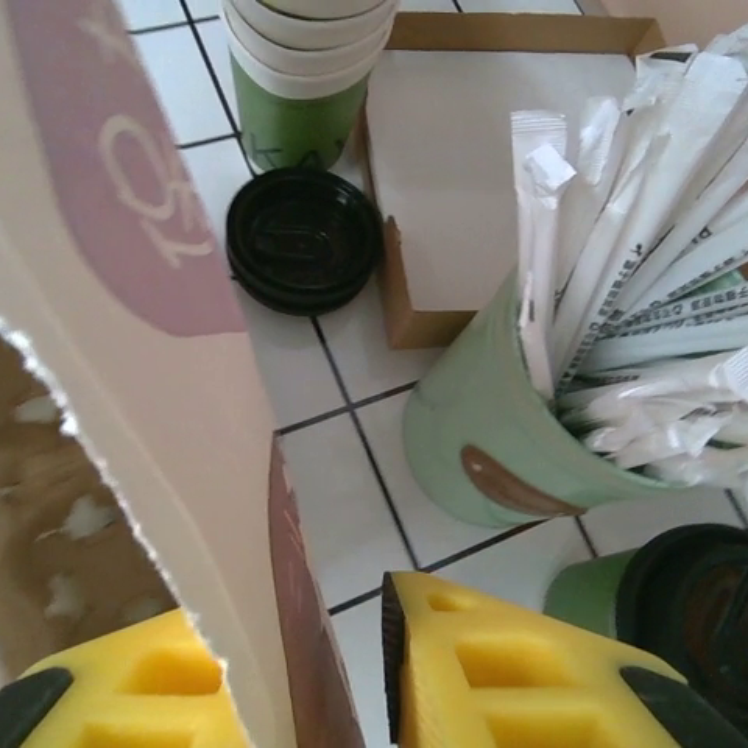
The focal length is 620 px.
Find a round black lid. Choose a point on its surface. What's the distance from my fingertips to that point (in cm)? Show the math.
Where the fingertips would meet: at (343, 607), depth ≈ 9.3 cm
Round black lid: at (304, 232), depth ≈ 36.9 cm
Ahead = object depth − fingertip depth = 36.9 − 9.3 = 27.6 cm
Right of the fingertips ≈ -1.7 cm
Down from the fingertips ≈ -12.3 cm
Straight-line distance = √(ahead² + right² + down²) = √(27.6² + (-1.7)² + (-12.3)²) = 30.3 cm
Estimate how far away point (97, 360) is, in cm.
4.6
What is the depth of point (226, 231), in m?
0.351
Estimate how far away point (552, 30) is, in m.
0.413
